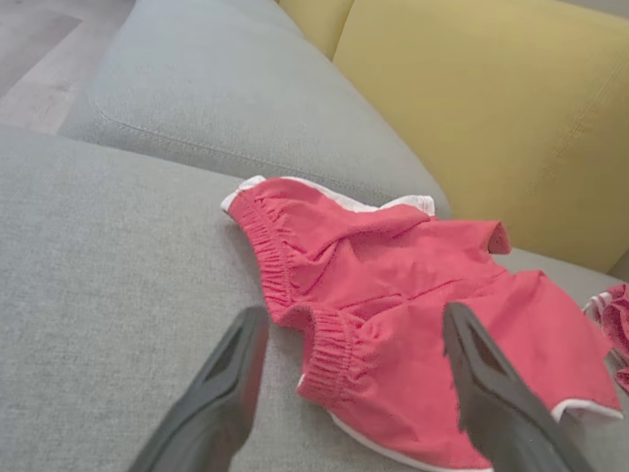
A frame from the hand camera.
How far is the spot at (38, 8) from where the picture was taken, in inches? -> 76.2 in from the camera.
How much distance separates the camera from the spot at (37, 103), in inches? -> The depth is 48.2 in.
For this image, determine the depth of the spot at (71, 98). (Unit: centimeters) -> Roughly 131.8 cm.
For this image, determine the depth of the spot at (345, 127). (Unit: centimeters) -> It's roughly 73.6 cm from the lens.
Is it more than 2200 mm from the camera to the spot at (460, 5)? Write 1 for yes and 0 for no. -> 0
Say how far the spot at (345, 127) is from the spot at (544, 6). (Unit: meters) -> The distance is about 0.405 m.
